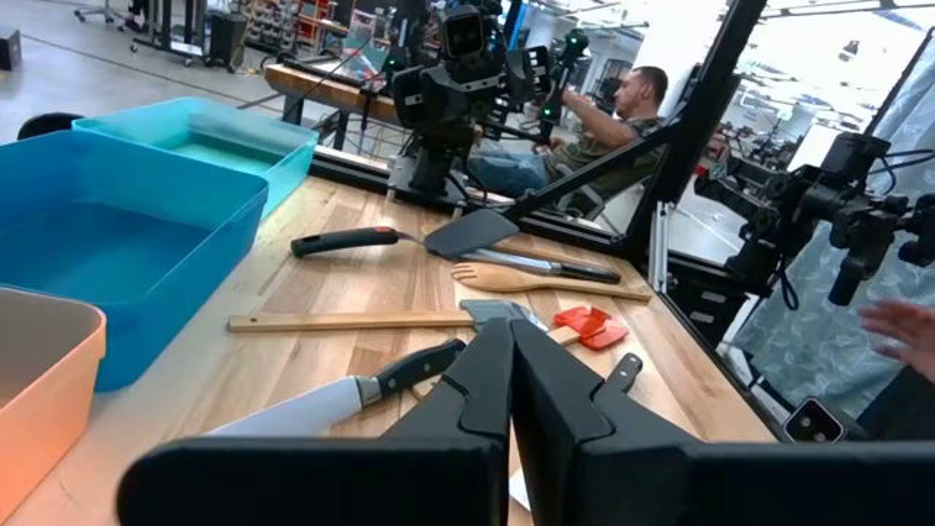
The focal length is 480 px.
Along the direction of approach, how far does the orange bin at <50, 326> lie ahead of the tips?
(A) 42.3 cm (B) 10.7 cm (C) 16.9 cm (D) 26.7 cm
Answer:
B
In 3D, how far are the fingertips from the white blade at <303, 415>?
(A) 46.1 cm (B) 11.1 cm (C) 22.6 cm (D) 94.0 cm
Answer:
C
How far is the orange bin displaced sideways from the gripper fingers?
(A) left by 21.5 cm (B) right by 21.5 cm
Answer:
A
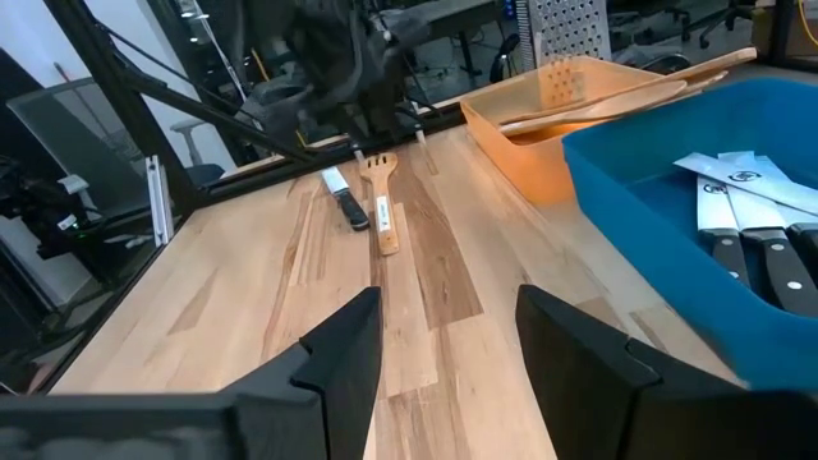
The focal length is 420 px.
Along the direction of approach, how far does the pale wooden handle at <385, 212> lie ahead of the tips?
(A) 36.6 cm (B) 69.5 cm
Answer:
A
In 3D, how far are the fingertips from the black handle at <722, 238>?
(A) 13.9 cm (B) 27.3 cm
Answer:
B
How far is the blue bin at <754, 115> displaced sideways from the gripper fingers?
(A) left by 28.9 cm (B) right by 28.9 cm
Answer:
B
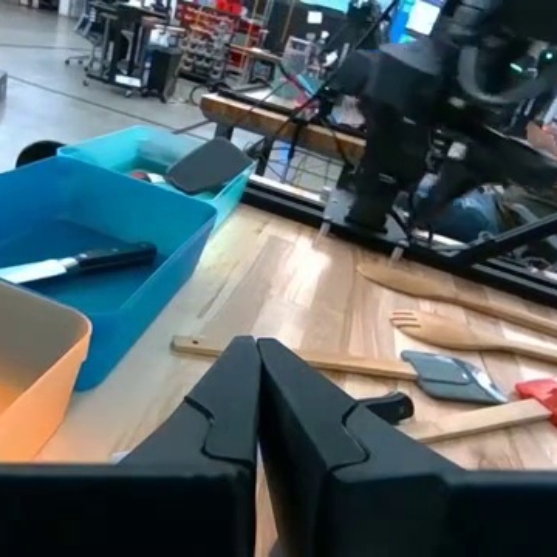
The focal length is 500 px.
Along the direction of approach, how far does the knife at <110, 257> lie ahead of the tips?
(A) 54.8 cm (B) 35.5 cm (C) 84.6 cm
Answer:
B
How far is the knife at <110, 257> displaced sideways from the gripper fingers?
(A) right by 10.4 cm (B) left by 10.4 cm
Answer:
B
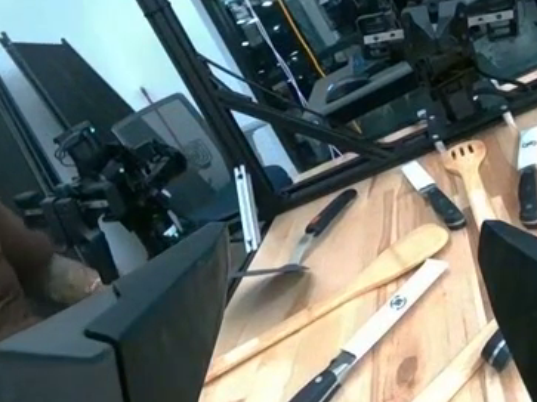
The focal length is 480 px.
Along the direction of approach, how far does the knife at <447, 210> lie ahead of the tips?
(A) 19.2 cm (B) 38.0 cm
Answer:
B
How far is the knife at <447, 210> displaced sideways from the gripper fingers?
(A) left by 13.2 cm (B) right by 13.2 cm
Answer:
B
